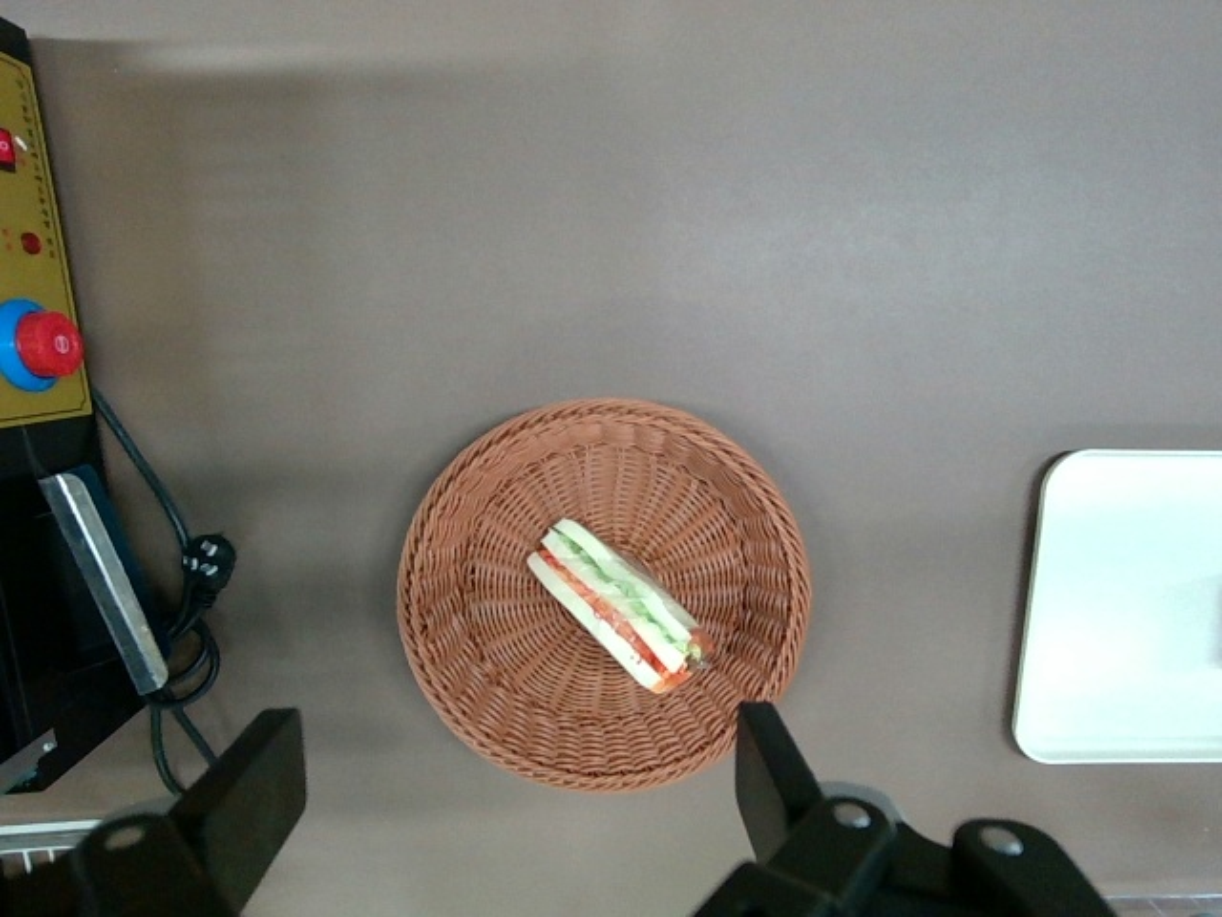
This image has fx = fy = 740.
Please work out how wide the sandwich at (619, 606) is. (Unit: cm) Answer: Roughly 5.2 cm
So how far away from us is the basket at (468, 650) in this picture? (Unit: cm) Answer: Roughly 56.7 cm
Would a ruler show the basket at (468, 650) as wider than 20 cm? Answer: Yes
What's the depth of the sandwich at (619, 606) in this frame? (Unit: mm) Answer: Roughly 488 mm
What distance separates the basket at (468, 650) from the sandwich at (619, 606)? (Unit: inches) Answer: Roughly 5.8 in
